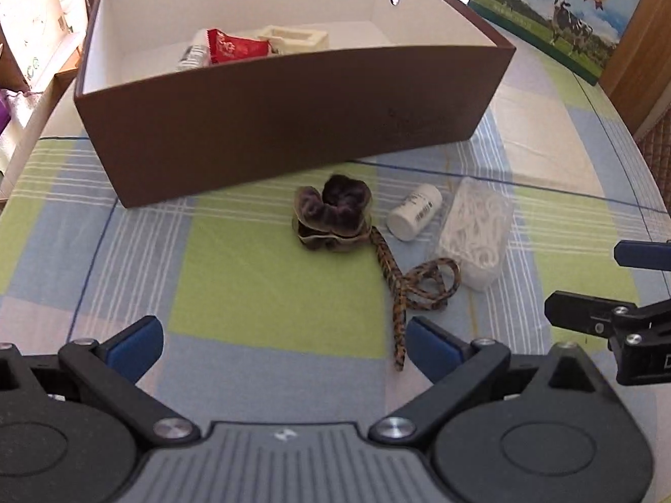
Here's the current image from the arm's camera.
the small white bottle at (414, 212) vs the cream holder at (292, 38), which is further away cream holder
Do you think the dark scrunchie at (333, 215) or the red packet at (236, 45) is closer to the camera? dark scrunchie
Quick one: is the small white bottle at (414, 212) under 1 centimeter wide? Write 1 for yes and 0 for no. 0
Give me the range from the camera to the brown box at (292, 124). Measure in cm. 26.9
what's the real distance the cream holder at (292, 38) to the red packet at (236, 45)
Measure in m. 0.073
